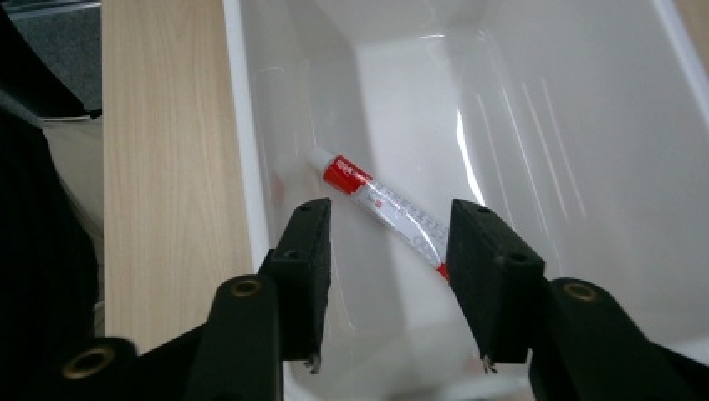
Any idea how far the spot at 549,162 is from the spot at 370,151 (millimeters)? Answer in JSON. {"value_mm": 126}
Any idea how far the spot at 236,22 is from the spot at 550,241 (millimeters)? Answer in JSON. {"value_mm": 234}
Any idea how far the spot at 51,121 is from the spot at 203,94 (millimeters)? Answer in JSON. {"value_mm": 231}
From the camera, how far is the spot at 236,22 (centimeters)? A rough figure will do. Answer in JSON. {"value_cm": 14}
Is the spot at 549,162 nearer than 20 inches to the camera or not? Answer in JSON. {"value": true}
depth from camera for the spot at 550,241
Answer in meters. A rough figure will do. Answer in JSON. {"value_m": 0.25}
